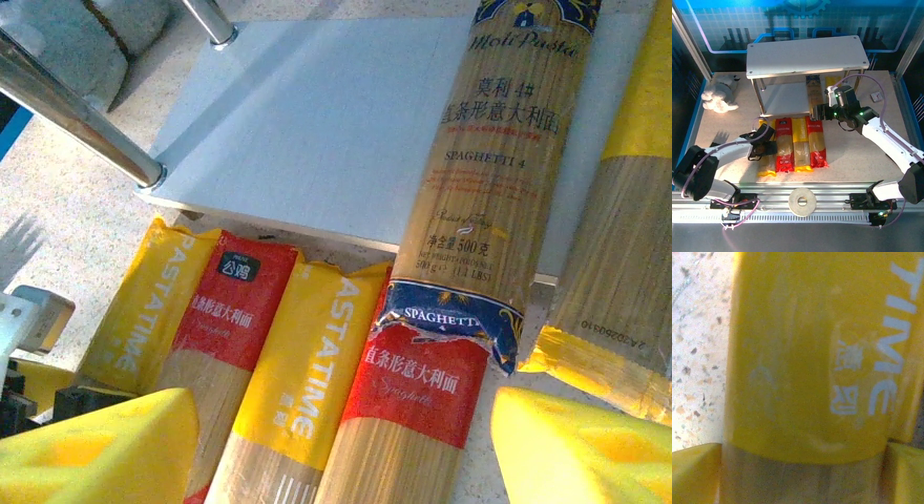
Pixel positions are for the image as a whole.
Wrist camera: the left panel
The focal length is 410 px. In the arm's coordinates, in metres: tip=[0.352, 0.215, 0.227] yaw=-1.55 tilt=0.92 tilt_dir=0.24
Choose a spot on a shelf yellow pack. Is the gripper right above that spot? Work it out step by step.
Shelf yellow pack: pixel (619, 210)
Going straight down, the gripper lands at: (426, 429)
Offset right in the picture ≈ 0.115 m
Offset up in the picture ≈ 0.101 m
Picture right, in the arm's axes = (cos(yaw), sin(yaw)) = (cos(-1.55), sin(-1.55)) = (0.021, -1.000)
Picture up, in the arm's axes = (-sin(yaw), cos(yaw)) = (1.000, 0.021)
Move = offset right × picture right + offset up × picture up = 0.115 × (0.021, -1.000) + 0.101 × (1.000, 0.021) = (0.103, -0.113) m
Goal = tip + move = (0.352, 0.215) + (0.103, -0.113) = (0.455, 0.102) m
Distance to move = √(0.103² + (-0.113)²) = 0.153 m
Lined up (within 0.02 m)? 0.153 ≥ 0.02, so no
